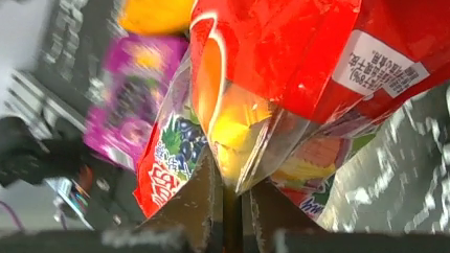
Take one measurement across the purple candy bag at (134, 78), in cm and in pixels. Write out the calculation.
True span ≈ 16.1 cm
Edge pixels: (102, 155), (152, 37)
Span in the image = sqrt((152 - 102)^2 + (155 - 37)^2) = 128 px
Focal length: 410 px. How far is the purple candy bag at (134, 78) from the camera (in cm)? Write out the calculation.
Distance = focal length * true span / span in the image = 410 * 16.1 / 128 = 51.6 cm
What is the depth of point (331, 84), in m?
0.098
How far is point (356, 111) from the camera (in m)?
0.108
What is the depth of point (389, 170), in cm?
35.4
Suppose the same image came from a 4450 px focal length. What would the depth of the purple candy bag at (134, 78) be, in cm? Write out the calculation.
Distance = focal length * true span / span in the image = 4450 * 16.1 / 128 = 559.7 cm
